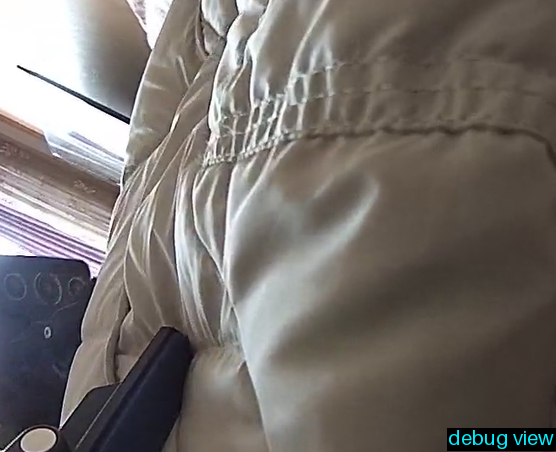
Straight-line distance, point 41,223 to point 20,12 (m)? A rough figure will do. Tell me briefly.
It comes to 1.7 m.
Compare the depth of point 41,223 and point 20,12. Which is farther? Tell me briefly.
Point 41,223 is the farther one.
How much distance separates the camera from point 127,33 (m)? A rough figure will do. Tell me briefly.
Around 1.1 m.
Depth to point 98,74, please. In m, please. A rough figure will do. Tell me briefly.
Roughly 1.4 m from the viewpoint.
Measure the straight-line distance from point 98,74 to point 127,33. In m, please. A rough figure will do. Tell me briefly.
Around 0.4 m.
